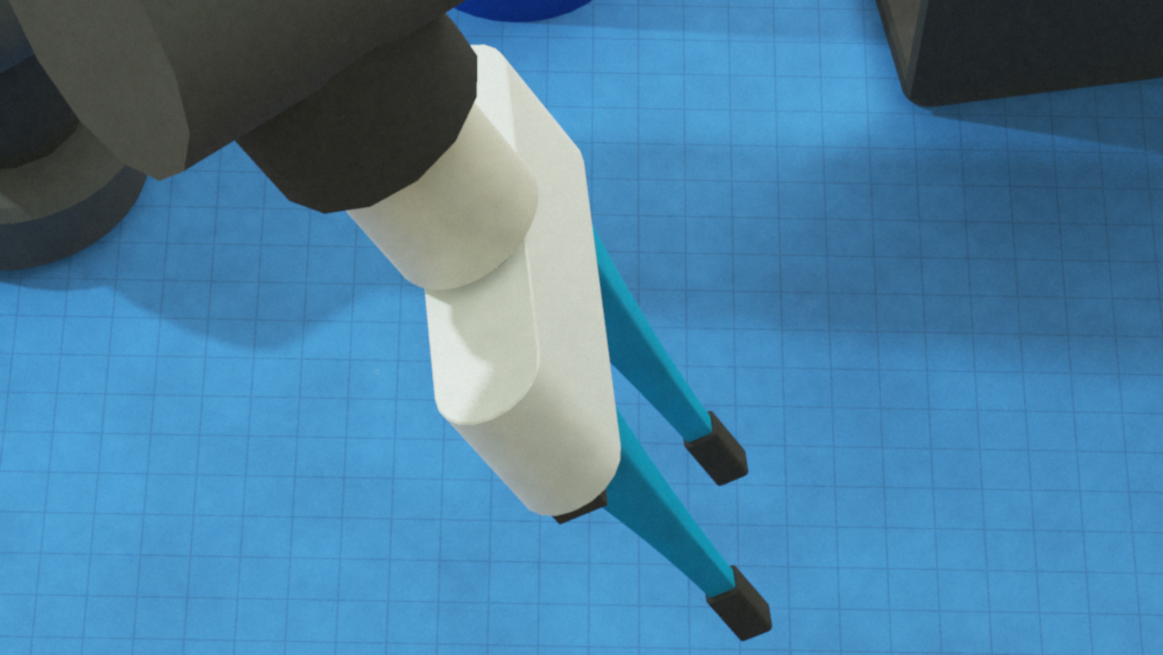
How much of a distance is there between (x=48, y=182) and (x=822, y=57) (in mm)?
305

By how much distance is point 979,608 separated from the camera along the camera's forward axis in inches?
59.52

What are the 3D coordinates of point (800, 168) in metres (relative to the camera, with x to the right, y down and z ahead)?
(0.083, -0.060, 1.632)

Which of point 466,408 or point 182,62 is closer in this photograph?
point 182,62

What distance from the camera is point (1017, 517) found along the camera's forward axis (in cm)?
153.6

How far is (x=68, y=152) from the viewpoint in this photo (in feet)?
5.195

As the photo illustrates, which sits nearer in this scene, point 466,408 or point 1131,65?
point 466,408

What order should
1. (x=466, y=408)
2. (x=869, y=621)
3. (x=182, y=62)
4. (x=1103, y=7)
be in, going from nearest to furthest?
1. (x=182, y=62)
2. (x=466, y=408)
3. (x=869, y=621)
4. (x=1103, y=7)

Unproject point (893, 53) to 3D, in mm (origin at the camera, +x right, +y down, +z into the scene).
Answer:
(120, -105, 1661)

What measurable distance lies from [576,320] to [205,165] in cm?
48.4

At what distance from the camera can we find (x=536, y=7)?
5.470 ft

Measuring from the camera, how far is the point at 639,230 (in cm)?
161.2

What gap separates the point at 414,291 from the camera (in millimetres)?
1592

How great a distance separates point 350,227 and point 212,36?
0.574m

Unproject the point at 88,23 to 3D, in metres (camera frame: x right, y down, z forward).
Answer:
(-0.121, -0.074, 1.060)

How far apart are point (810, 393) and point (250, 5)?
0.560 metres

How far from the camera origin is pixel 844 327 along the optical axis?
5.204 ft

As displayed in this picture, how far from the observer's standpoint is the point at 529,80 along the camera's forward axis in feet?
5.431

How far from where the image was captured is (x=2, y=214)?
156.7 cm

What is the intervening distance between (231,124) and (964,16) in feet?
1.940

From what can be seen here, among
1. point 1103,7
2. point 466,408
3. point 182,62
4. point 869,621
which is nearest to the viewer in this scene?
point 182,62

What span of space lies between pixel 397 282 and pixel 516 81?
1.316 feet

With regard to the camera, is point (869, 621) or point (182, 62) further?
point (869, 621)
